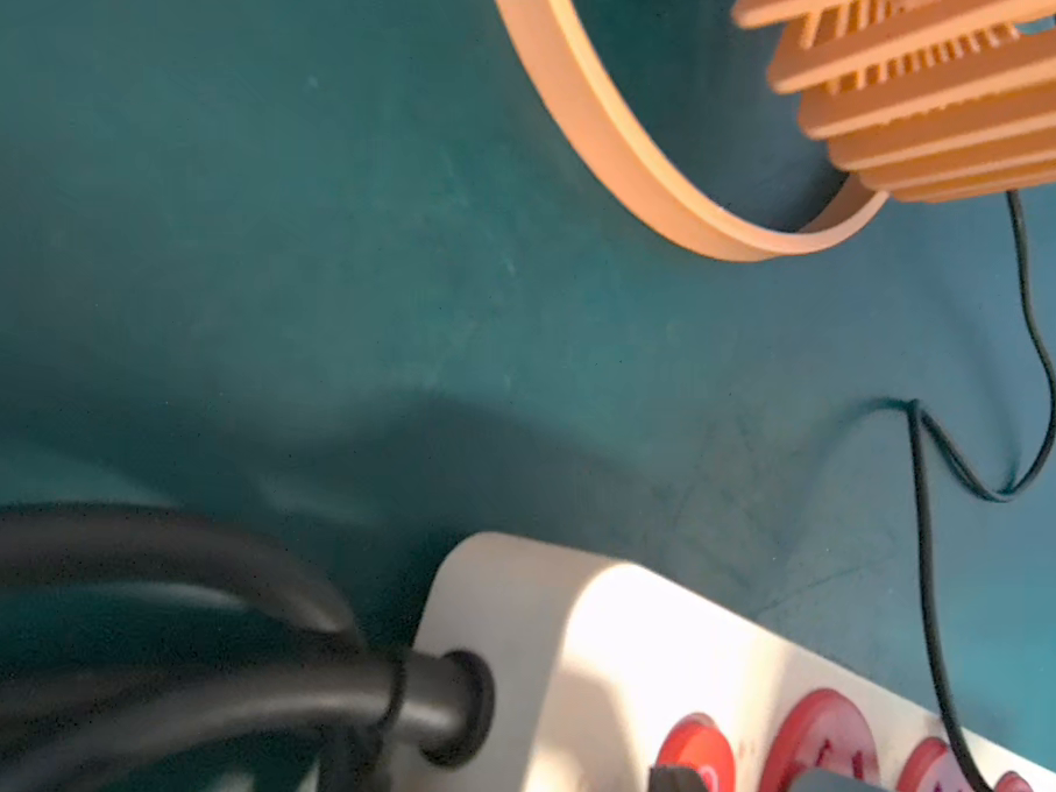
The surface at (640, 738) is 0.035 m above the work surface.
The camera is 0.102 m above the work surface.
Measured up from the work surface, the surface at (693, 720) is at 0.035 m.
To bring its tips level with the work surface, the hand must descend 0.027 m.
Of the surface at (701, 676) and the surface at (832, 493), the surface at (832, 493) is lower.
